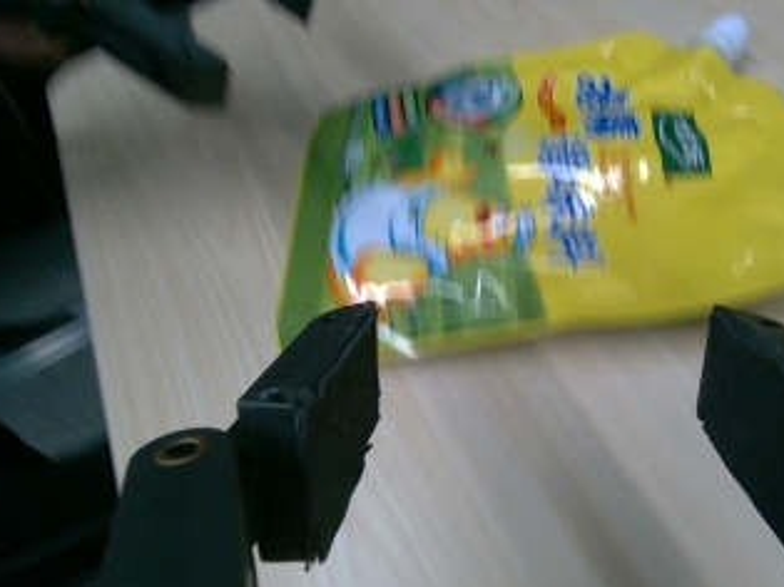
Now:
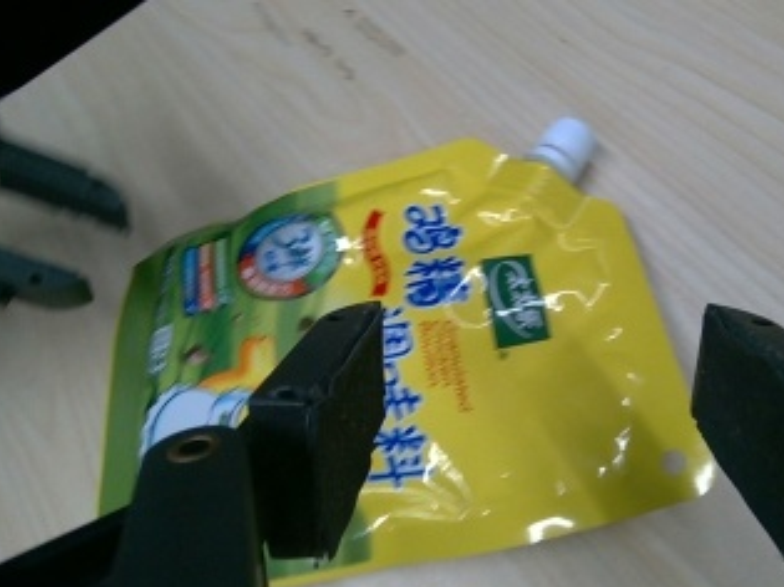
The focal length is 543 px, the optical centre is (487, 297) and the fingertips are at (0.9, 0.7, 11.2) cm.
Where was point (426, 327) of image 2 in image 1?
[602, 155]
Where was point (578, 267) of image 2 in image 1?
[738, 125]
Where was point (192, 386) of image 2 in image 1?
[385, 177]
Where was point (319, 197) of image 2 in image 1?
[497, 65]
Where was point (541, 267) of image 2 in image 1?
[704, 123]
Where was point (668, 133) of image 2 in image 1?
out of view
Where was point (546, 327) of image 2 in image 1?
[709, 165]
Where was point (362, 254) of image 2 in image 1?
[538, 105]
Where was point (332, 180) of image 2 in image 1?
[508, 55]
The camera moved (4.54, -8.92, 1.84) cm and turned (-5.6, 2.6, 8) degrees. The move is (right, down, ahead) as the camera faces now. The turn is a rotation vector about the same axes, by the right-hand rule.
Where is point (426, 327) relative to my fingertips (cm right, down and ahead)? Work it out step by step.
Match in image 1: (602, 155)
Lens distortion: small
With the camera's turn undone = (602, 155) rotated by (5.6, -2.6, -8) degrees = (555, 85)
Parallax in y = 85 - 327 = -242 px
Pixels from centre = 85 - 297 = -212 px
Depth = (focal length * move down - pixels from centre * move ahead) / parallax = (543 * (-8.92) - (-212) * 1.84) / (-242) = (-4843.56 - (-390.08)) / (-242) = -4453.48 / (-242) = 18.4 cm
Right of the camera = (x - centre x) * depth / focal length = (426 - 487) * 18.4 / 543 = -2.1 cm
Down from the camera = (y - centre y) * depth / focal length = (327 - 297) * 18.4 / 543 = 1.0 cm
Offset = (right, down, depth) - fingertips = (-2.1, 1.0, 18.4) - (0.9, 0.7, 11.2) = (-3.0, 0.3, 7.2) cm
Between the fingers? no
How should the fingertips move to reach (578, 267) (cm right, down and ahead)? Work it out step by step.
Match in image 1: (738, 125)
Lens distortion: small
With the camera's turn undone = (738, 125) rotated by (5.6, -2.6, -8) degrees = (688, 36)
Parallax in y = 36 - 267 = -231 px
Pixels from centre = 36 - 297 = -261 px
Depth = (focal length * move down - pixels from centre * move ahead) / parallax = (543 * (-8.92) - (-261) * 1.84) / (-231) = (-4843.56 - (-480.24)) / (-231) = -4363.32 / (-231) = 18.9 cm
Right of the camera = (x - centre x) * depth / focal length = (578 - 487) * 18.9 / 543 = 3.2 cm
Down from the camera = (y - centre y) * depth / focal length = (267 - 297) * 18.9 / 543 = -1.0 cm
Offset = (right, down, depth) - fingertips = (3.2, -1.0, 18.9) - (0.9, 0.7, 11.2) = (2.3, -1.7, 7.7) cm
Between the fingers? no
